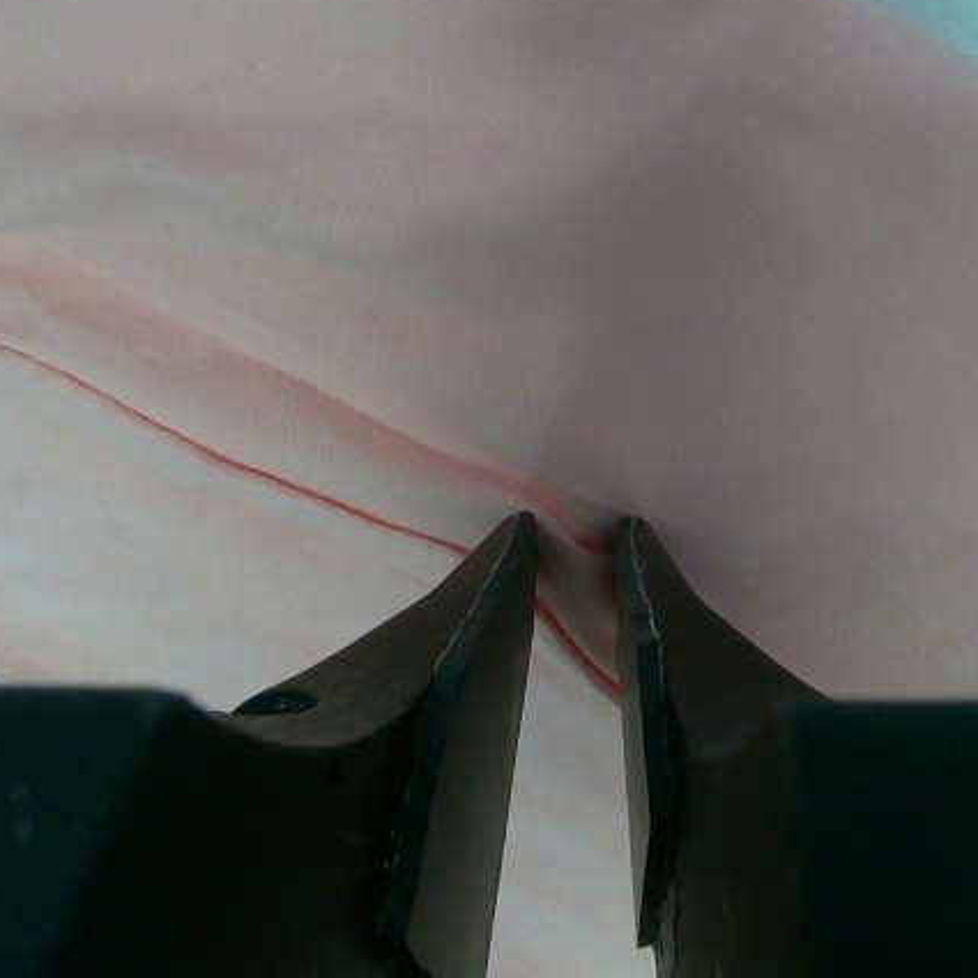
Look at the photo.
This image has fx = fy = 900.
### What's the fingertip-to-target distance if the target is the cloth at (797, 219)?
around 0.064 meters

